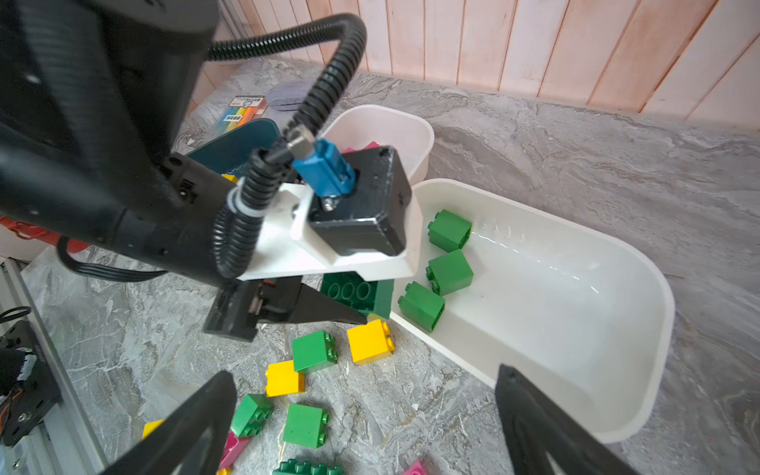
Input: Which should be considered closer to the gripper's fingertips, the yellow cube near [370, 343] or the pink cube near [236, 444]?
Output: the yellow cube
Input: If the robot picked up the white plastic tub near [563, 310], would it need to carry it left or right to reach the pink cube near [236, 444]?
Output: left
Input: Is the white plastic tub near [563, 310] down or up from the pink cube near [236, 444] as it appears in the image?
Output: up
